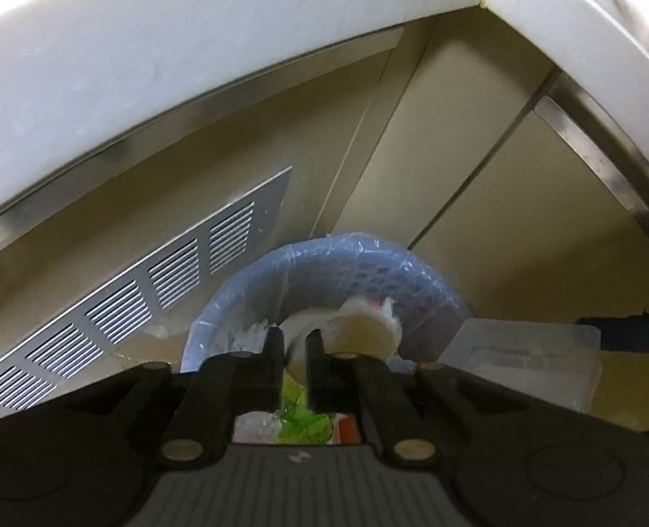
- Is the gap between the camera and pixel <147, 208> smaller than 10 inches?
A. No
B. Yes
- B
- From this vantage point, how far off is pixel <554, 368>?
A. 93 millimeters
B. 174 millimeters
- B
